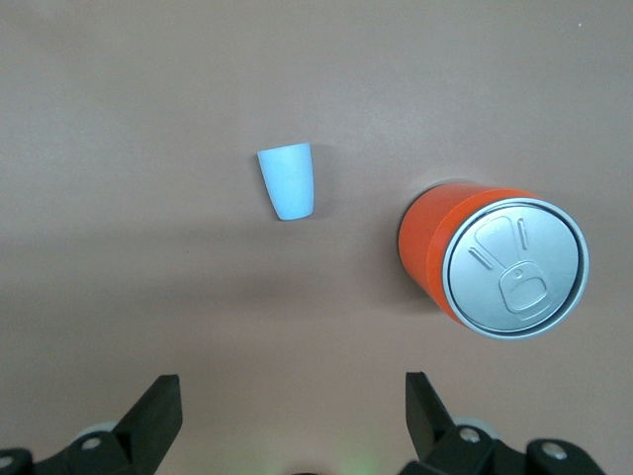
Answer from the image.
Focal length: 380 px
Measured along the approach axis, the fingertips are short of the orange can at 499,256 by 26.1 cm.
In the gripper's frame, the orange can at 499,256 sits relative to its pointing line, up or down, at 1.0 cm up.
Measured left/right from the fingertips, the orange can at 499,256 sits 21.5 cm to the right.
To be in line with the cup at 287,165, the fingertips should slide 3.0 cm to the left.
The TCP, moving up or down in the tool frame to center on the cup at 287,165, needs to go 11.8 cm up.
The cup at 287,165 appears at a camera distance of 53.2 cm.
